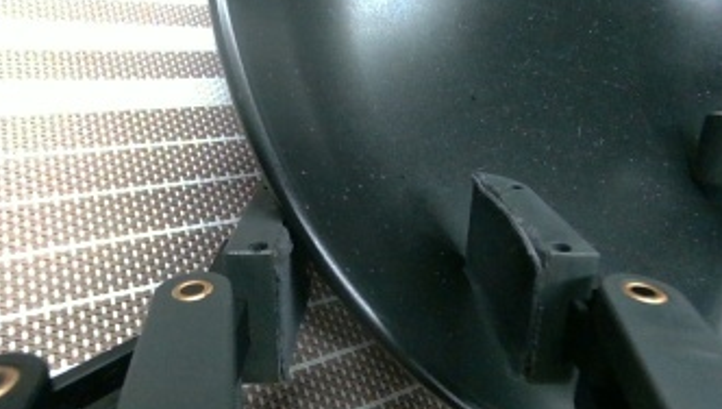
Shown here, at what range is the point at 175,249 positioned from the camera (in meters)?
0.107

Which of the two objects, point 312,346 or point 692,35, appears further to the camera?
point 692,35

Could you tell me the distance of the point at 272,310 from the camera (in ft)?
0.236

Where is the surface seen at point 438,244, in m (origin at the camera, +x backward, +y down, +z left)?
(-0.102, 0.009, -0.016)

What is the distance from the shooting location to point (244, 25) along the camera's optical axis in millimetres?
87

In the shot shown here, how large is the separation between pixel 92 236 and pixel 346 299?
61 mm

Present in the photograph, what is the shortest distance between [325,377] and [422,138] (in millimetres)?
60

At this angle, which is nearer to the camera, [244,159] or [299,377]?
[299,377]

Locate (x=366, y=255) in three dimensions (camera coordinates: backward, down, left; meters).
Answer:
(-0.091, 0.010, -0.001)

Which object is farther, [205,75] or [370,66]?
[205,75]

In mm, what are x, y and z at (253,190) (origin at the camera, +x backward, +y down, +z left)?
(-123, -4, 28)

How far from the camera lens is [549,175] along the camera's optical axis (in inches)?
5.55

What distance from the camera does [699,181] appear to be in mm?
172

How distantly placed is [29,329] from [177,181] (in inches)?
1.74

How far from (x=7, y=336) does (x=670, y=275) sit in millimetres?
164

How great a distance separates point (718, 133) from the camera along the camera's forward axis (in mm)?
161

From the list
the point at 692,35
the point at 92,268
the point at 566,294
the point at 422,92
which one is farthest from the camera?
the point at 692,35

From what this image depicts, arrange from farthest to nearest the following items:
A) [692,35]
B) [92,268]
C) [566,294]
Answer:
[692,35], [92,268], [566,294]

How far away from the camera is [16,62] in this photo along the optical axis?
0.115 meters

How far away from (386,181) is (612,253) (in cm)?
7.6

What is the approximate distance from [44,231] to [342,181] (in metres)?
0.064

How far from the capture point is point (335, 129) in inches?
3.90

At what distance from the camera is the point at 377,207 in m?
0.098
